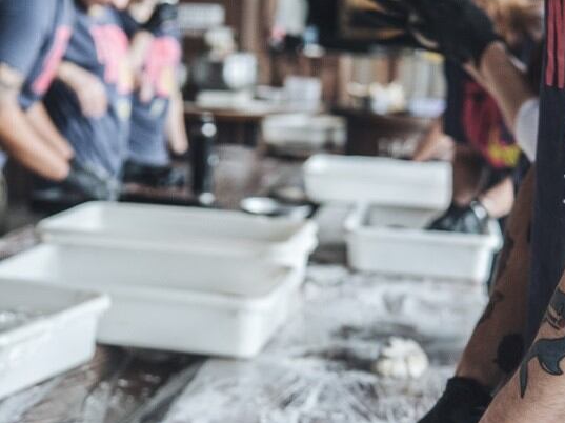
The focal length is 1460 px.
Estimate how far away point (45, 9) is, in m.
3.119
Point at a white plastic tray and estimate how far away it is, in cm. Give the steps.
Position in the image: (183, 232)
Edge pixels: (40, 223), (316, 242)
Span in pixels = sqrt((316 - 40)**2 + (242 - 223)**2) = 277 px
Physical span ~ 49.3 cm
Distance from the camera = focal length * physical span / span in pixels = 1460 * 49.3 / 277 = 259.8 cm
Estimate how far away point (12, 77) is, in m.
3.092
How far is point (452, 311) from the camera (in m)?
2.640
